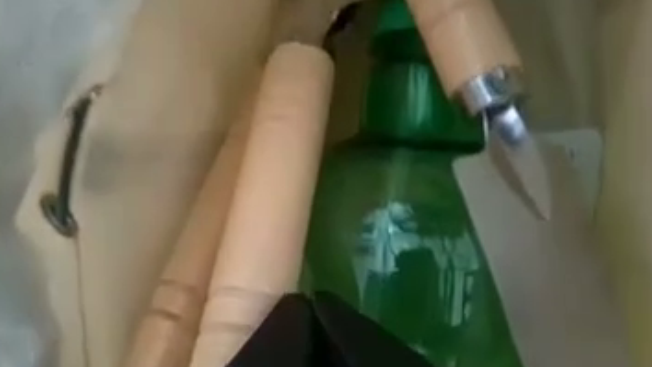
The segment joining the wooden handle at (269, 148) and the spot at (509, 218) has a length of 52 millimetres.
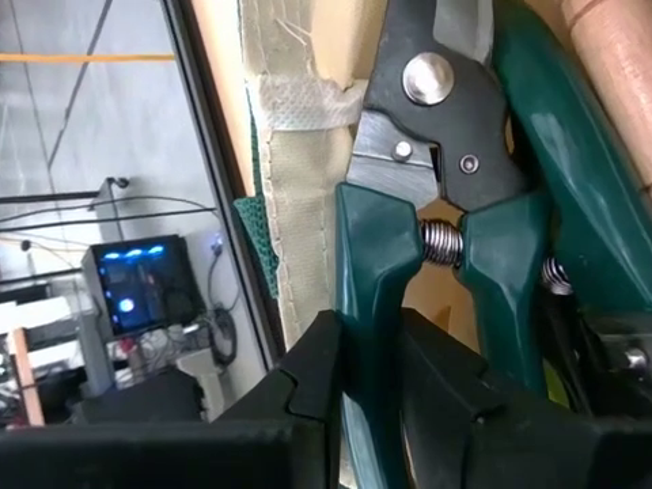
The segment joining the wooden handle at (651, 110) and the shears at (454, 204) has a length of 40 millimetres.
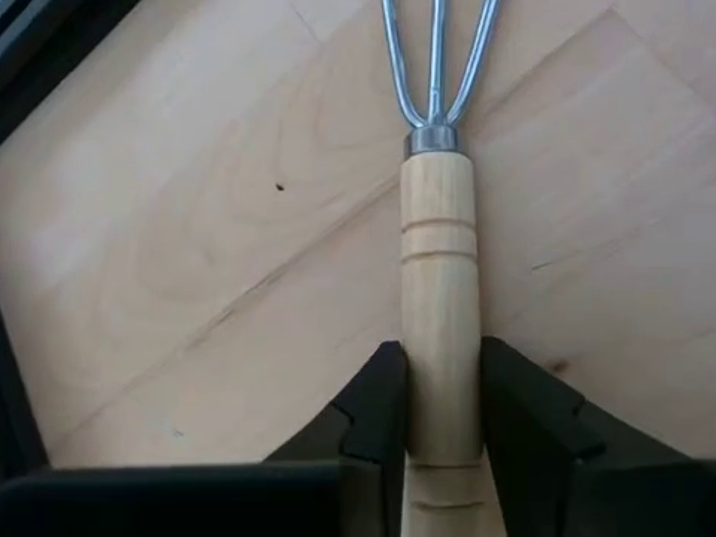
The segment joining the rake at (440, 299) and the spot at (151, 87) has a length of 124 millimetres.
